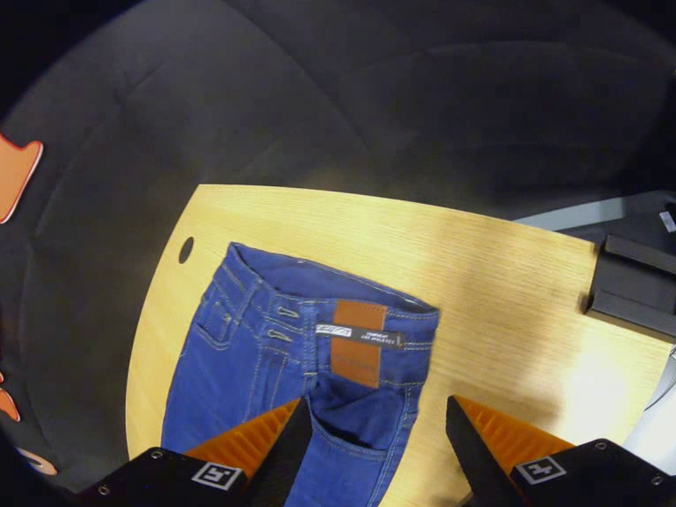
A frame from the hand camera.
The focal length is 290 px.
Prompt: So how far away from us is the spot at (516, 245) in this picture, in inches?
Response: The depth is 6.3 inches.

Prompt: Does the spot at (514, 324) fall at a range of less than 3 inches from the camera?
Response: No.

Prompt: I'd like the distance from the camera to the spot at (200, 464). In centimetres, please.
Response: It's roughly 6.1 centimetres from the lens.

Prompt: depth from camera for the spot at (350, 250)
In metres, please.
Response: Around 0.238 metres.

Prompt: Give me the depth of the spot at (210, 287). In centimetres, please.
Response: Depth: 33.0 centimetres.

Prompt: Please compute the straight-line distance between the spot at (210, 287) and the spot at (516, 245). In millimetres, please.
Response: 330 millimetres or so.

